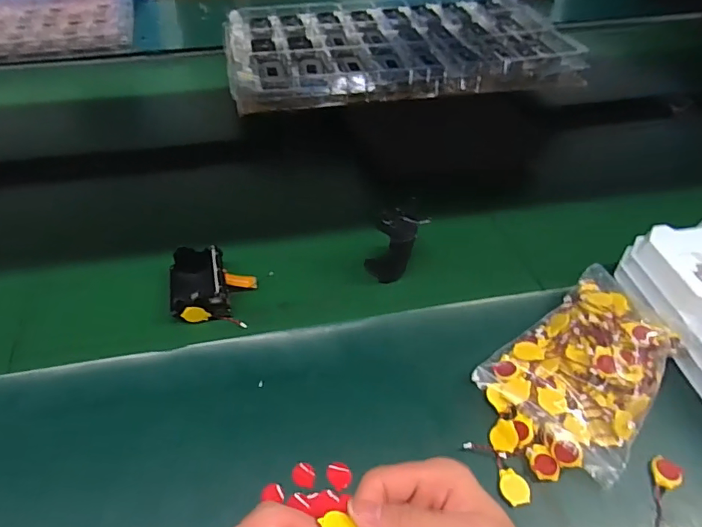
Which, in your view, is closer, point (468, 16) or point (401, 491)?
point (401, 491)

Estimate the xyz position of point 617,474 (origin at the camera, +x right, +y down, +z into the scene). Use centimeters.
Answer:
(19.0, 15.2, 36.2)

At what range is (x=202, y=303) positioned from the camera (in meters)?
0.410

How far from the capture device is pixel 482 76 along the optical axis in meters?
0.693

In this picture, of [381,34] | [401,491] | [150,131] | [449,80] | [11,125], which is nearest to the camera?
[401,491]

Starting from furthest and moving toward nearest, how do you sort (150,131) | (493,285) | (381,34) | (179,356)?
(150,131) > (381,34) > (493,285) > (179,356)

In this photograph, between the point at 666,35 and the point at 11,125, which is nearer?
the point at 11,125

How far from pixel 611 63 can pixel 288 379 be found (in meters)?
1.320

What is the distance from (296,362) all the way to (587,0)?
1.410m

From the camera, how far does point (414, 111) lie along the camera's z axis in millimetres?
673

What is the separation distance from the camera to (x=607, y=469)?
0.362m

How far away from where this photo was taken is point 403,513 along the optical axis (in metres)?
0.243

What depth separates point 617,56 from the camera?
4.258 ft

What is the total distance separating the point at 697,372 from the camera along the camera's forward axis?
1.376 ft

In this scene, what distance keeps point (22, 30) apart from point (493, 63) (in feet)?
2.571

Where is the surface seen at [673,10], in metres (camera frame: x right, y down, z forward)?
(0.774, -0.614, 1.244)

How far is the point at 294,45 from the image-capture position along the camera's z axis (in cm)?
73.1

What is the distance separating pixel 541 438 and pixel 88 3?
1063mm

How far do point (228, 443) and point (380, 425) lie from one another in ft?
0.397

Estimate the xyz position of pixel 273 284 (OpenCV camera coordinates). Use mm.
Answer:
(-79, 21, 468)

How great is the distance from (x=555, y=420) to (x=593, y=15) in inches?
52.74

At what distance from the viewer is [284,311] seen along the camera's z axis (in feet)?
1.484

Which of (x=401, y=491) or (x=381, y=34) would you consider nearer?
(x=401, y=491)
